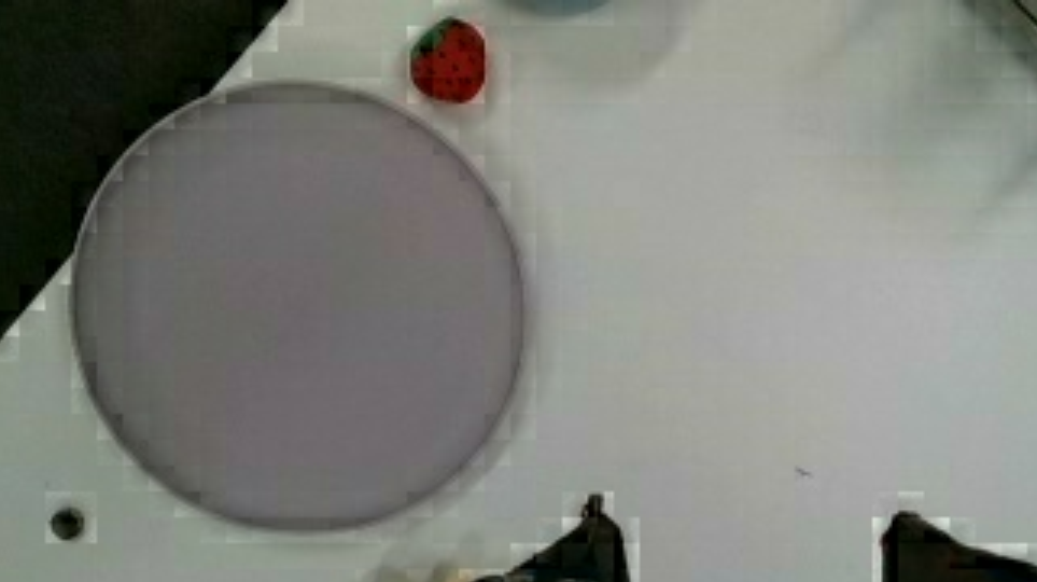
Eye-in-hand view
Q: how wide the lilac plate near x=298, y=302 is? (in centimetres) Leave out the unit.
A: 23.1
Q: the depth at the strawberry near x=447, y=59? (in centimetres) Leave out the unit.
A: 52.9
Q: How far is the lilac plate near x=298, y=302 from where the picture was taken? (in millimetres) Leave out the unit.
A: 519
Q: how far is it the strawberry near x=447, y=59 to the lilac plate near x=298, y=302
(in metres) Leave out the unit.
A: 0.150
